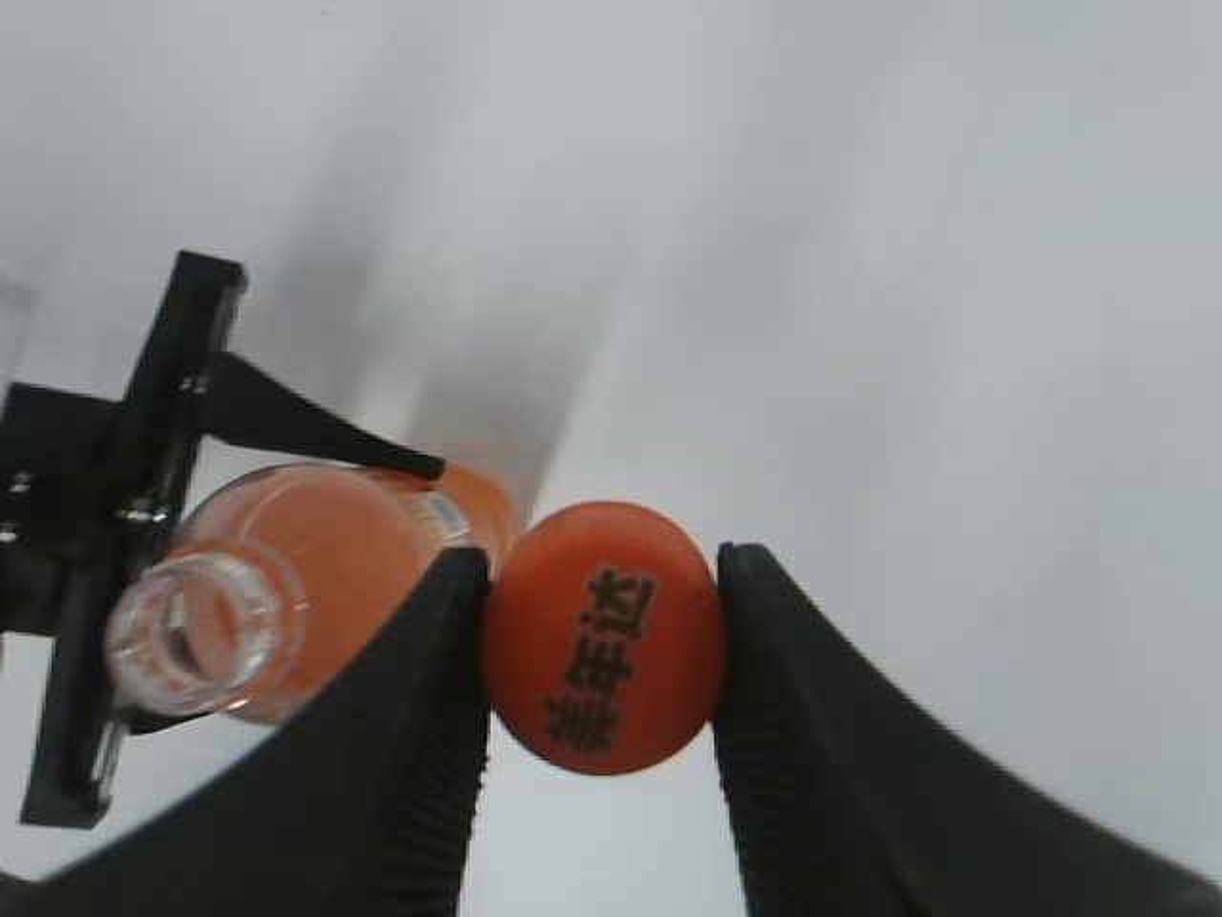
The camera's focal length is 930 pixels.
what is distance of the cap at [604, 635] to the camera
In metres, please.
0.102 m
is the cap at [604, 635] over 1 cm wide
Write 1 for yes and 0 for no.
1
